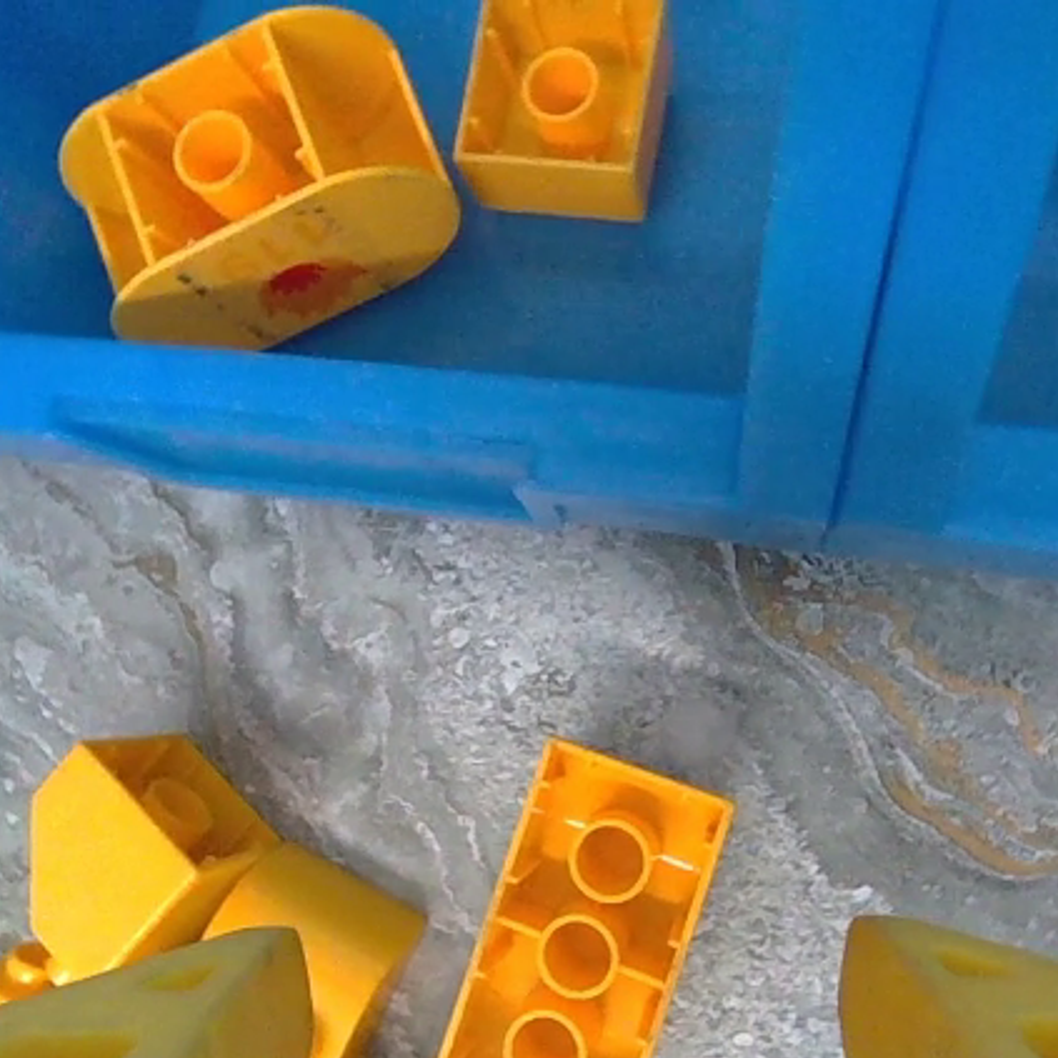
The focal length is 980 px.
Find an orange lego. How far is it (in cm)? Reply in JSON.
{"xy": [604, 881], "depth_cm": 15.8}
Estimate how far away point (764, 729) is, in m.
0.174
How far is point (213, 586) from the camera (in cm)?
19.6
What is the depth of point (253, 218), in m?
0.150
